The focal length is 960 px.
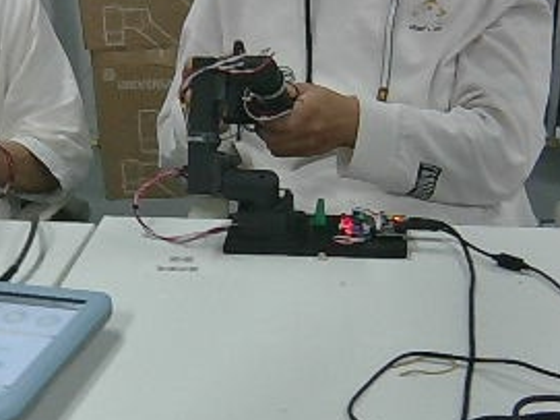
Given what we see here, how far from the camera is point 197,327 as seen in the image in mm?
904

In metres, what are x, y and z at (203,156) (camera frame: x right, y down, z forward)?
(-0.083, -0.058, 1.043)

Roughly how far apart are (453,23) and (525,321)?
58.3 centimetres

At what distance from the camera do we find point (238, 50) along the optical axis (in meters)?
1.38

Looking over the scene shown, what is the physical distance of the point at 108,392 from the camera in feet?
2.66

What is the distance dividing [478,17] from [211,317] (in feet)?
2.21

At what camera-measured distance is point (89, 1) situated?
2.78 metres

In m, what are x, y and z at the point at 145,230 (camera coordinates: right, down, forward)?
(-0.155, 0.024, 1.102)

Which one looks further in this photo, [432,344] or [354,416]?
[432,344]

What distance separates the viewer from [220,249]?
1.05 metres

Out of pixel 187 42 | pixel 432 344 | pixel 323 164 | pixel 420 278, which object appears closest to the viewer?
pixel 432 344

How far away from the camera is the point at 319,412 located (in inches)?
30.81

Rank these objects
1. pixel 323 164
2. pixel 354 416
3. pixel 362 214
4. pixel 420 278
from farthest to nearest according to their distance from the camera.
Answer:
pixel 323 164 → pixel 362 214 → pixel 420 278 → pixel 354 416

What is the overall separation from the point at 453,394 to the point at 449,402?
1.1 cm

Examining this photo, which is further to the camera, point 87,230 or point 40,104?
point 40,104

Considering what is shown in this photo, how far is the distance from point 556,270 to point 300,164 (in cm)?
41.8

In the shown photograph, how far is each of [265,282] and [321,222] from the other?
0.12 metres

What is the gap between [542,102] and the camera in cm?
139.0

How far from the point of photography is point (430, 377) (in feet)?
2.71

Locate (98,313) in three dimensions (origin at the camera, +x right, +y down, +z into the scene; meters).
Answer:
(-0.166, 0.094, 0.866)

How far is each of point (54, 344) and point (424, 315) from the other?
1.136 feet

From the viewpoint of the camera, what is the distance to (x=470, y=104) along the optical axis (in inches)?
53.41

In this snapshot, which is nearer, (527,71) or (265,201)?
(265,201)
